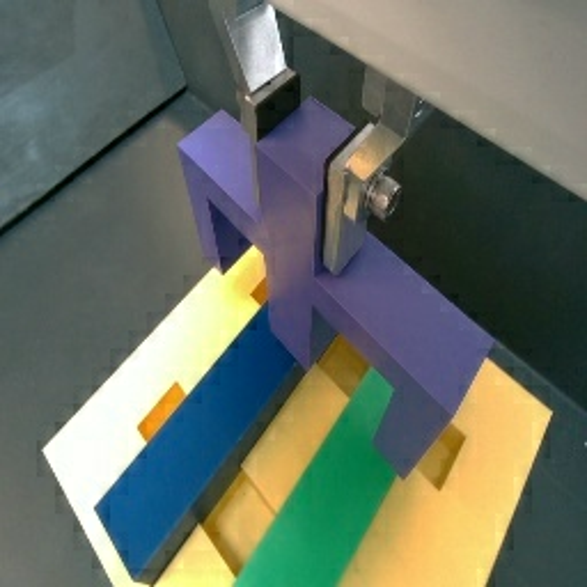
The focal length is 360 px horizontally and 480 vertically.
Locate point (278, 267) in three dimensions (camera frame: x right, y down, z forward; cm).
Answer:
(-0.4, -0.9, 16.4)

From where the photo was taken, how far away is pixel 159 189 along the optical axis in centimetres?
39.4

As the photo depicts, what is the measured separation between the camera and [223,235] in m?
0.213

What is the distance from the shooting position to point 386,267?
0.479 feet

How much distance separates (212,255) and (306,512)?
12.5 centimetres

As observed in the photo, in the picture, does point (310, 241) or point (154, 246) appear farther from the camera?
point (154, 246)

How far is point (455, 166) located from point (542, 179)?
2.33 inches

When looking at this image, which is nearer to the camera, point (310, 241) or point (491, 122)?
point (491, 122)

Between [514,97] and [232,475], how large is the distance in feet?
0.661

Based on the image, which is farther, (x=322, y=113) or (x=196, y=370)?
(x=196, y=370)

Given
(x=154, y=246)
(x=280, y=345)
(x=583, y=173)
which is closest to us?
(x=583, y=173)

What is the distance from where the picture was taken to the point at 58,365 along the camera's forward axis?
1.007ft

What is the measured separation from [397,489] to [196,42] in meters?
0.406

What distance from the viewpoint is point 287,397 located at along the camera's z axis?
0.231 m

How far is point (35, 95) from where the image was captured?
1.263 ft

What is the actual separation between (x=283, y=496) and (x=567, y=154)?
19.0 cm

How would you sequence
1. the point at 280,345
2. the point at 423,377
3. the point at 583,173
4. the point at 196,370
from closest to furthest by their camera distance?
1. the point at 583,173
2. the point at 423,377
3. the point at 280,345
4. the point at 196,370

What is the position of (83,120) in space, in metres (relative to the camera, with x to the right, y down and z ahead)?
(-0.233, -0.149, 0.407)

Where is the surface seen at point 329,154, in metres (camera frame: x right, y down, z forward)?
(0.014, -0.035, 0.122)

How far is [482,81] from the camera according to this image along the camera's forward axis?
63 mm

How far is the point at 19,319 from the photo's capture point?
1.074 ft

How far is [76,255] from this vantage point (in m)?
0.358

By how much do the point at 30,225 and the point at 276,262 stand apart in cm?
34.4
